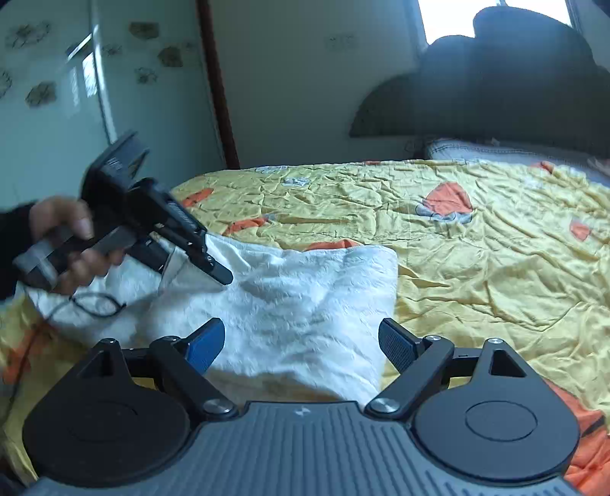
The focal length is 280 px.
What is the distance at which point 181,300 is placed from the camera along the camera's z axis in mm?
262

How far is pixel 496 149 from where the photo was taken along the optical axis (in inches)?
35.89

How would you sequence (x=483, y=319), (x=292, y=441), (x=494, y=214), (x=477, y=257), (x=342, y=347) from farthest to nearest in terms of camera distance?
1. (x=494, y=214)
2. (x=477, y=257)
3. (x=483, y=319)
4. (x=342, y=347)
5. (x=292, y=441)

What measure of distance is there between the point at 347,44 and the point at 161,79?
93.0 centimetres

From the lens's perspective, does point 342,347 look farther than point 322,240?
No

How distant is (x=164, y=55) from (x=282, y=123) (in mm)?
759

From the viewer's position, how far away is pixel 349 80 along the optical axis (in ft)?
4.006

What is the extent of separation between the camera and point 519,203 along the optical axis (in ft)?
1.279

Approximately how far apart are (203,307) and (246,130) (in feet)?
5.002

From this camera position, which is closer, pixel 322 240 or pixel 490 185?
pixel 322 240

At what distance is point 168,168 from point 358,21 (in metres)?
1.189

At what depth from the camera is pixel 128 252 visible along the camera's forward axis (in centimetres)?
26.1

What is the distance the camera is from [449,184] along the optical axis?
20.01 inches

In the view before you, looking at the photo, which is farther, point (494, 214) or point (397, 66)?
point (397, 66)

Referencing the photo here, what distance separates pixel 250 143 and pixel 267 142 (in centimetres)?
11.1

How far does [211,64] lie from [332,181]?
1356mm

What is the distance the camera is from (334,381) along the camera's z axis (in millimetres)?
159

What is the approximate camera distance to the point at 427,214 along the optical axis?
0.398m

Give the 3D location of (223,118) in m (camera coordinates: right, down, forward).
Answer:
(-0.473, -0.824, 1.503)

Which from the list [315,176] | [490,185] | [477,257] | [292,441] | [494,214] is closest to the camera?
[292,441]

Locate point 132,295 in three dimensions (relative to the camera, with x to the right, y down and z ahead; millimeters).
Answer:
(-216, 48, 309)

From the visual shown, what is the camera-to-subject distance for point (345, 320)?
20.1cm

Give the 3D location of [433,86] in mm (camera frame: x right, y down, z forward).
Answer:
(616, -805, 1070)
